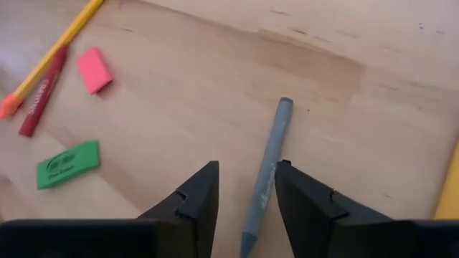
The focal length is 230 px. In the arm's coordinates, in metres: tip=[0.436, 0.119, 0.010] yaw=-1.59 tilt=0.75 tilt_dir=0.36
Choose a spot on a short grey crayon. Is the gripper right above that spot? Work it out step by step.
Short grey crayon: pixel (267, 170)
Spot straight below the gripper: (258, 175)
Error right in the image ≈ 0.005 m
Error up in the image ≈ 0.003 m
Image right, in the arm's axes = (cos(yaw), sin(yaw)) = (cos(-1.59), sin(-1.59)) = (-0.019, -1.000)
Image up, in the arm's axes = (-sin(yaw), cos(yaw)) = (1.000, -0.019)
Move = error right * image right + error up * image up = 0.005 * (-0.019, -1.000) + 0.003 * (1.000, -0.019) = (0.003, -0.005) m
New position = tip + move = (0.436, 0.119) + (0.003, -0.005) = (0.439, 0.114) m
Distance to move = sqrt(0.003^2 + (-0.005)^2) = 0.006 m
Lined up (within 0.02 m)? 0.006 < 0.02, so yes
